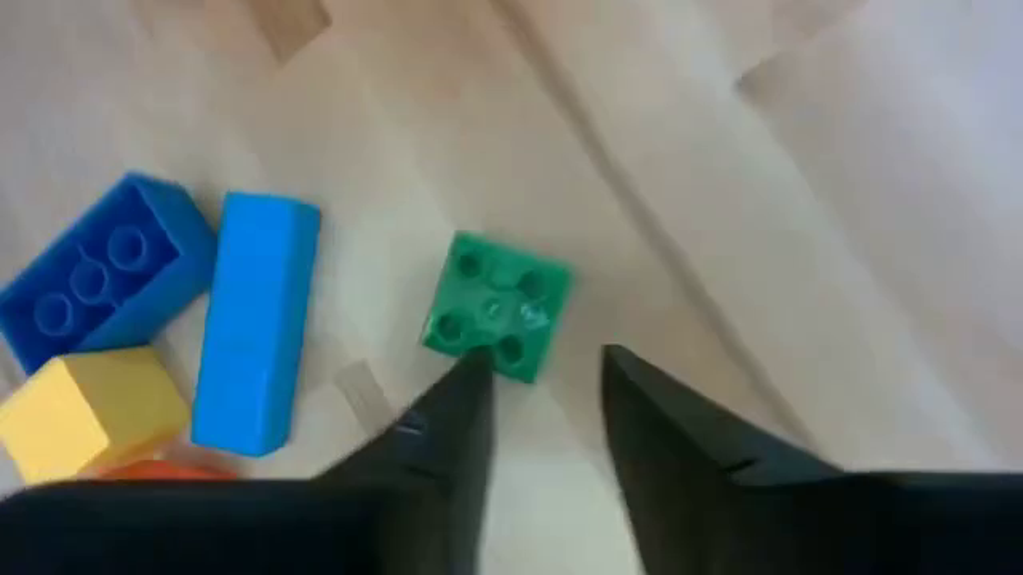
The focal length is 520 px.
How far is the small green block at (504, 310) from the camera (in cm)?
13.3
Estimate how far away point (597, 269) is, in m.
0.15
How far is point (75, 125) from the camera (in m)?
0.18
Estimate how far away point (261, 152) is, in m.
0.17
